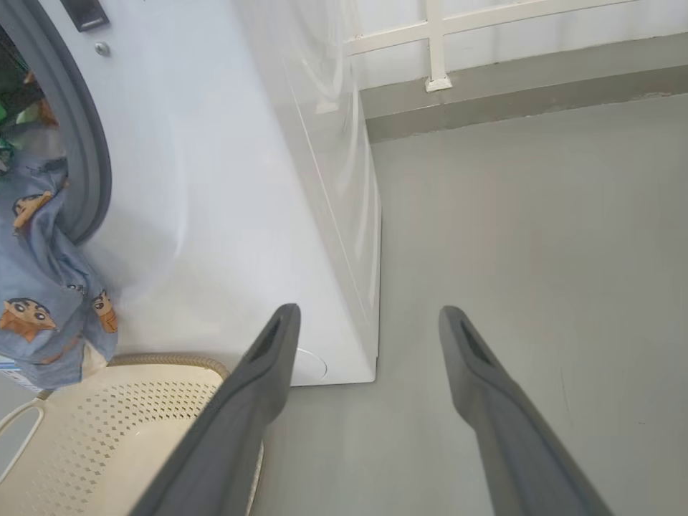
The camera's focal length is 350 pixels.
For the washing machine at pixel column 208, row 179 and the clothes at pixel column 36, row 287, whose distance to the camera is larger?
A: the clothes B: the washing machine
Answer:
A: the clothes
For the white railing at pixel column 436, row 40 and the surface at column 459, row 263, whose distance to the camera is larger?
A: the surface at column 459, row 263 B: the white railing at pixel column 436, row 40
Answer:
B: the white railing at pixel column 436, row 40
For the surface at column 406, row 287 and the surface at column 110, row 137, whose distance to the camera is larger?
A: the surface at column 406, row 287 B: the surface at column 110, row 137
Answer:
A: the surface at column 406, row 287
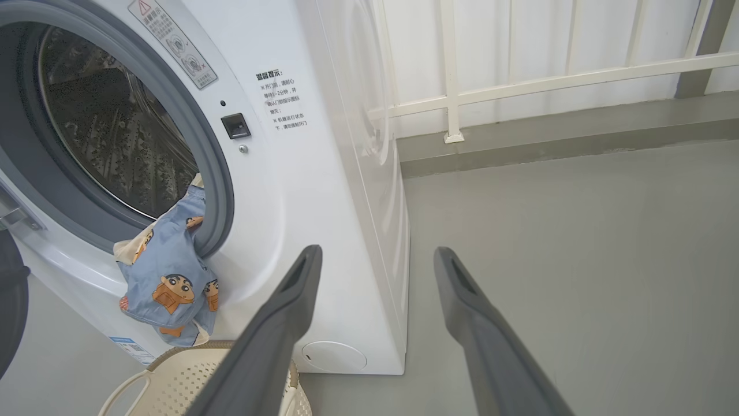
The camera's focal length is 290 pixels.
For the low grey kerb at pixel column 548, row 132 and the surface at column 601, row 335, whose distance to the camera is larger?
A: the low grey kerb at pixel column 548, row 132 B: the surface at column 601, row 335
Answer:
A: the low grey kerb at pixel column 548, row 132
For the surface at column 288, row 209 and the surface at column 211, row 73, whose distance to the camera is larger?
A: the surface at column 288, row 209 B: the surface at column 211, row 73
Answer:
A: the surface at column 288, row 209
For the white railing at pixel column 519, row 86 and the surface at column 304, row 175, whose distance to the camera is larger?
A: the white railing at pixel column 519, row 86 B: the surface at column 304, row 175
Answer:
A: the white railing at pixel column 519, row 86
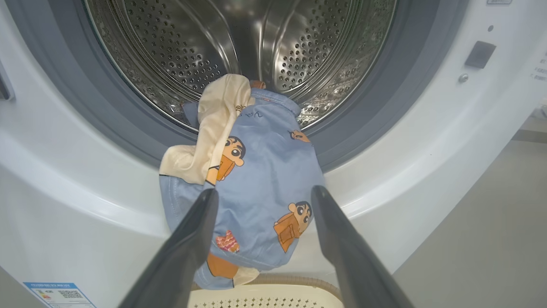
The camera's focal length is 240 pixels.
For the grey gasket at pixel column 109, row 122 and the steel drum at pixel column 180, row 42, whose distance to the camera is larger?
A: the steel drum B: the grey gasket
Answer:
A: the steel drum
For the surface at column 447, row 104 and the blue label sticker at pixel column 61, row 295, whose distance to the camera is larger?
A: the blue label sticker at pixel column 61, row 295 B: the surface at column 447, row 104
Answer:
A: the blue label sticker at pixel column 61, row 295
For the surface at column 399, row 107 and the surface at column 126, row 144, whose distance to the camera is larger?
A: the surface at column 399, row 107 B: the surface at column 126, row 144
Answer:
A: the surface at column 399, row 107
